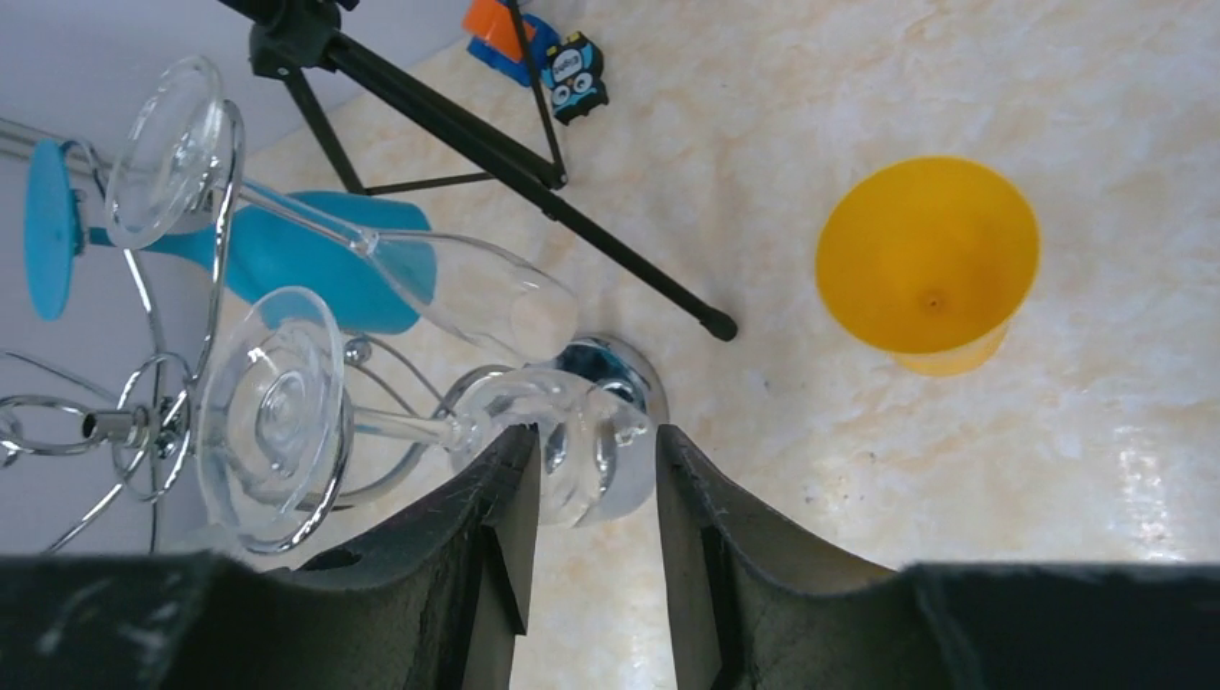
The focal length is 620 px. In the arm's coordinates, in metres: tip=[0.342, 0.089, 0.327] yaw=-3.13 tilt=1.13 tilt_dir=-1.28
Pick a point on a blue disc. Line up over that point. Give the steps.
Blue disc: at (52, 223)
Where the gripper would land: (838, 456)
Error right in the picture: about -0.233 m
Error up in the picture: about 0.087 m
Picture right, in the arm's axes = (cos(yaw), sin(yaw)) = (cos(-3.13), sin(-3.13)) = (-1.000, -0.012)
Picture up, in the arm's axes = (-sin(yaw), cos(yaw)) = (0.012, -1.000)
Move = error right * picture right + error up * picture up = -0.233 * (-1.000, -0.012) + 0.087 * (0.012, -1.000) = (0.234, -0.084) m
New position = tip + move = (0.342, 0.089) + (0.234, -0.084) = (0.576, 0.005) m
Length of the move = sqrt(0.234^2 + (-0.084)^2) = 0.249 m
Lined up before moving (within 0.02 m)? 0.249 >= 0.02, so no
